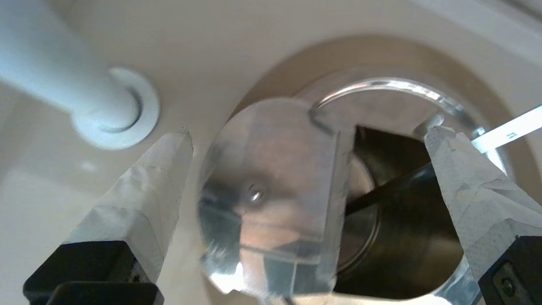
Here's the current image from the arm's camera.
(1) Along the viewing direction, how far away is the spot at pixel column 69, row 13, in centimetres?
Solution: It's roughly 22.9 centimetres from the lens.
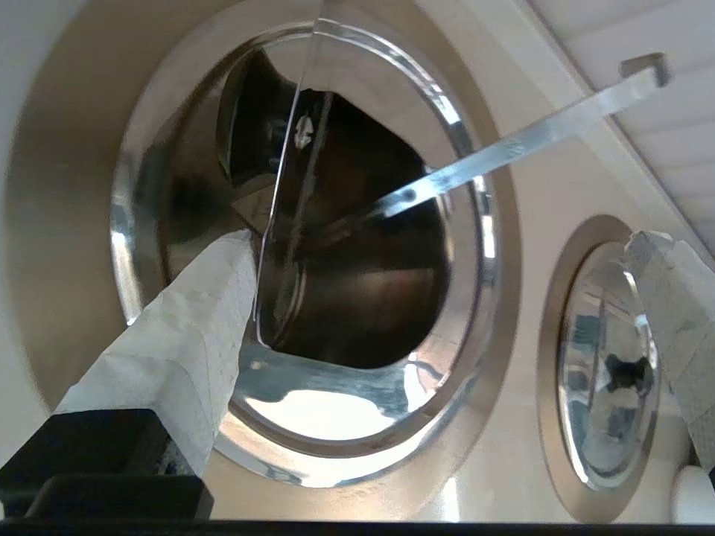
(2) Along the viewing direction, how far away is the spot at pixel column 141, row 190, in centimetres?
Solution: It's roughly 19.5 centimetres from the lens.
